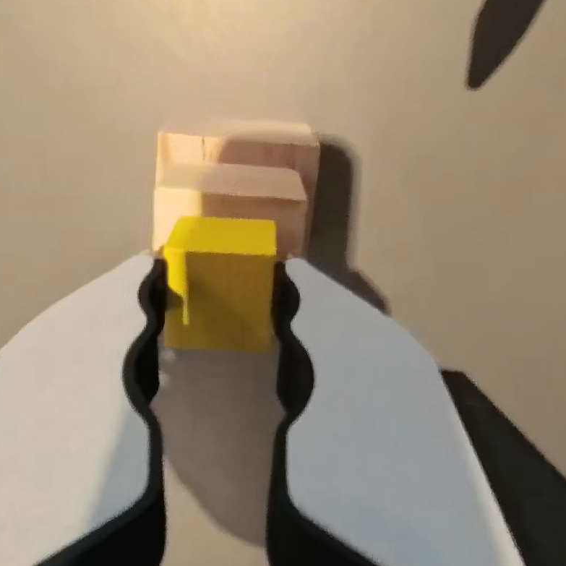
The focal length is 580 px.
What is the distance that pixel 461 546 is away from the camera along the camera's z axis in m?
0.07

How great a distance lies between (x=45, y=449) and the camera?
0.07m

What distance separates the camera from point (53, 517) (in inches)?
2.56

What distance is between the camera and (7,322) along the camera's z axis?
251 millimetres

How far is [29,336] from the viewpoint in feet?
0.31

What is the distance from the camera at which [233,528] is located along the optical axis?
0.988ft

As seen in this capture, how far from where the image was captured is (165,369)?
0.867ft

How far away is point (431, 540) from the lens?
6.9 centimetres
